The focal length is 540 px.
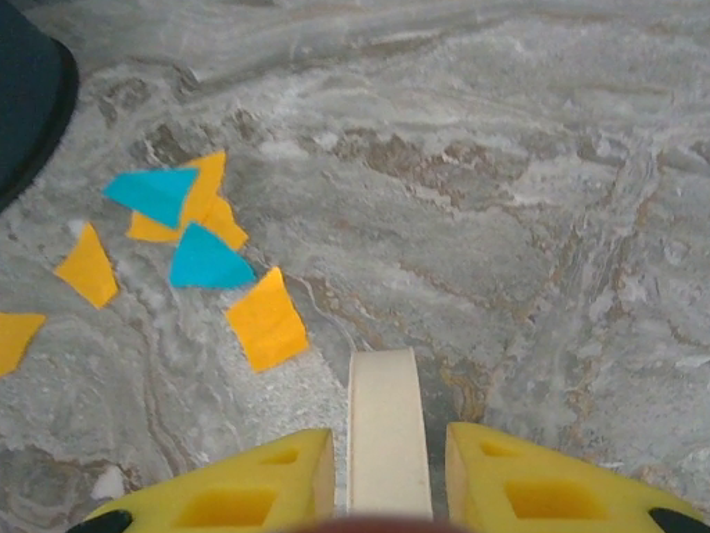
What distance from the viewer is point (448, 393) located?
0.26 m

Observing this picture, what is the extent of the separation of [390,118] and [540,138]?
94 mm

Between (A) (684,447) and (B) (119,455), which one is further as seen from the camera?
(B) (119,455)

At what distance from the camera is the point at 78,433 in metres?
0.32

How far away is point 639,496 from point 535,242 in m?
0.23

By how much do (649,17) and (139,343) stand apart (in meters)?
0.36

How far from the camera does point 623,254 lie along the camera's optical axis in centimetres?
25.8

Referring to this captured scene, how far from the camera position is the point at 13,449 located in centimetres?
33.3

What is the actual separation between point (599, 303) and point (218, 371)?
0.20 metres

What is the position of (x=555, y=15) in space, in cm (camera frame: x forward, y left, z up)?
(33.0, -12.7, 15.9)

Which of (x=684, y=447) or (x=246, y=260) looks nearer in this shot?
(x=684, y=447)

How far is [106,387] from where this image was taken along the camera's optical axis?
0.33 metres

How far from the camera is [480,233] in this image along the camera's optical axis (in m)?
0.29

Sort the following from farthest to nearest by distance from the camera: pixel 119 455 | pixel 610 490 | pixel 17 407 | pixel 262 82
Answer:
pixel 262 82 → pixel 17 407 → pixel 119 455 → pixel 610 490

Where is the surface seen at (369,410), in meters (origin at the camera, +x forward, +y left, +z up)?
(0.160, -0.004, -0.042)

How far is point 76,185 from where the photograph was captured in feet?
1.35

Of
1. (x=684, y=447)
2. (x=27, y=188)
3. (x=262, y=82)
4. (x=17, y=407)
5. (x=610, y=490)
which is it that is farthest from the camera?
(x=27, y=188)

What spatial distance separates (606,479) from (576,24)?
0.33 meters

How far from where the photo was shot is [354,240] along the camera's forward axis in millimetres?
313

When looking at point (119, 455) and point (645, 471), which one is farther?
point (119, 455)

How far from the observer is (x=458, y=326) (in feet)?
0.89

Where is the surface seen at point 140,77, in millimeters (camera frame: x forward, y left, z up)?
(441, 174, 154)

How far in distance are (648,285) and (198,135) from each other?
306 millimetres
